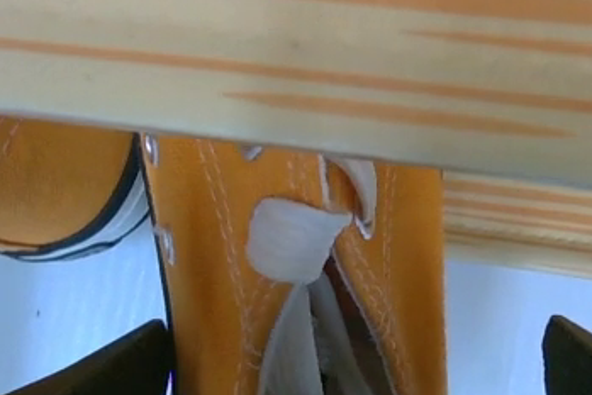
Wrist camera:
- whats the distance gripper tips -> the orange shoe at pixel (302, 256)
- about 5.6 cm
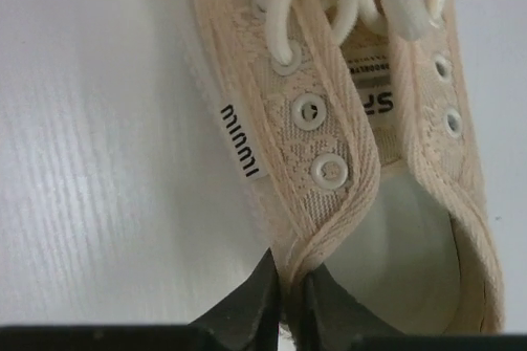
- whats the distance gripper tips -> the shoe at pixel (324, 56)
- about 7.0 cm
